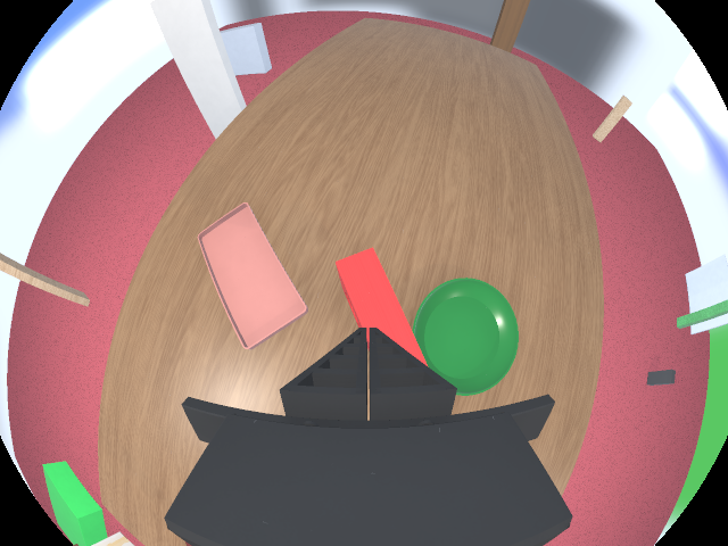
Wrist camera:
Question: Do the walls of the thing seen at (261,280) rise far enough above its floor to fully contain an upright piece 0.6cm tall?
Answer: yep

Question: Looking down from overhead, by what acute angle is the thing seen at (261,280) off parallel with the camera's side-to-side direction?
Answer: 55°

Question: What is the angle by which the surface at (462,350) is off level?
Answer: 0°

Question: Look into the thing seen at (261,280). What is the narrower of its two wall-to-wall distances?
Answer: 8.2cm

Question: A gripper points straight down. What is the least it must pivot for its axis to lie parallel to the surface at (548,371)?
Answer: 90°

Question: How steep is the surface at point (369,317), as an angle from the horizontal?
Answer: 0°

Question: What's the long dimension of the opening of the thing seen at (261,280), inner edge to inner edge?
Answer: 17.2cm

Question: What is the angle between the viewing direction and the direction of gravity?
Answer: 19°

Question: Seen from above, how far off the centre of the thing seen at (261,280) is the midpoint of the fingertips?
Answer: 16.9cm

